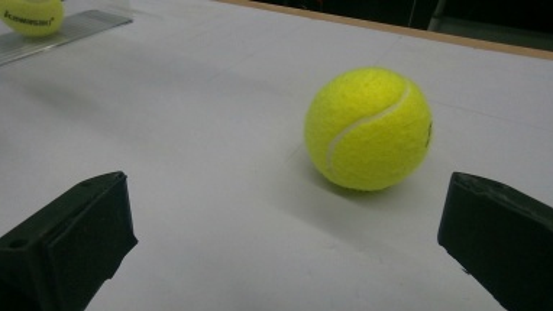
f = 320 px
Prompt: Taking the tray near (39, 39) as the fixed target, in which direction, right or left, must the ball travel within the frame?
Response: left

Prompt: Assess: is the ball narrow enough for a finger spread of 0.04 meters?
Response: no

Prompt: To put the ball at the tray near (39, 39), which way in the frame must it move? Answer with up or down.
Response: up

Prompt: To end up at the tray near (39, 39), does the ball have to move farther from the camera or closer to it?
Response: farther

